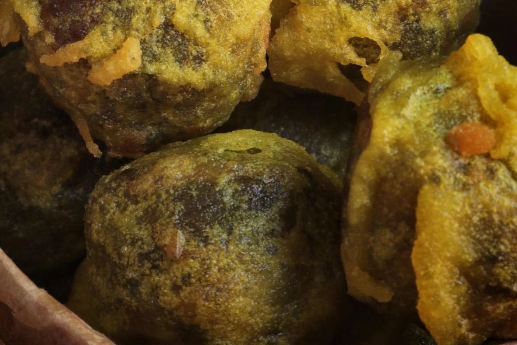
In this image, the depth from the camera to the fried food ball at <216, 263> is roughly 25.1 cm.
